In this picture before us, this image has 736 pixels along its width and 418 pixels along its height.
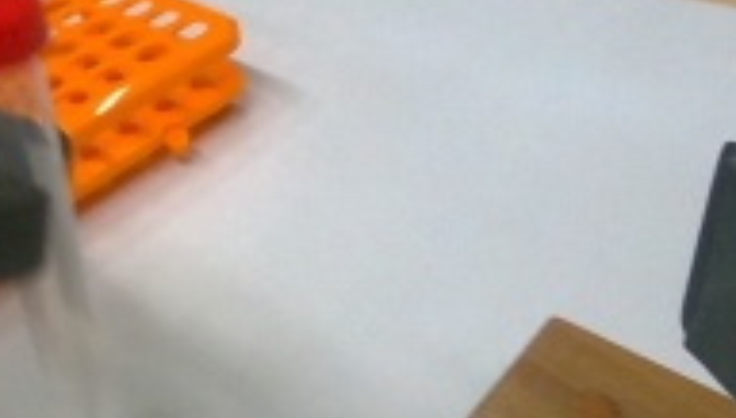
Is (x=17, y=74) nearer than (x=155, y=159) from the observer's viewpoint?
Yes

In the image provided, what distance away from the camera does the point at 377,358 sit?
11.53 inches

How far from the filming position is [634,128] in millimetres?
372

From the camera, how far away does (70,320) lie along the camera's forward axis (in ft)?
0.639

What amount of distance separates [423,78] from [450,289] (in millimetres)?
137

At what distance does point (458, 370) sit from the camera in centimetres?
28.8

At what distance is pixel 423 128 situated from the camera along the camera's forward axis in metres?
0.385

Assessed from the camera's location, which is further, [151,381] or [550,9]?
[550,9]

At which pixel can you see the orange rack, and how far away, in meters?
(136,82), 0.348 meters

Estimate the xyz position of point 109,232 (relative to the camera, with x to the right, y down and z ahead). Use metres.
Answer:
(-0.111, 0.010, 0.349)

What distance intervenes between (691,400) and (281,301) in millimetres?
168

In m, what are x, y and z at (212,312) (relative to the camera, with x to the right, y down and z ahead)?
(-0.059, 0.039, 0.313)

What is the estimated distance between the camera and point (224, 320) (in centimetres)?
30.9

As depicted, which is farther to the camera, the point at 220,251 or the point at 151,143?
the point at 151,143

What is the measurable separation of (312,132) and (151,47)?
0.085 meters

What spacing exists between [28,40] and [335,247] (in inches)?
7.78

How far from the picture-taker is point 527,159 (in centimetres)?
36.3

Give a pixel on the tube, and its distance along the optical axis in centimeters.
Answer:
(21, 147), 15.6 centimeters

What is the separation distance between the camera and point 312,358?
29.4 cm
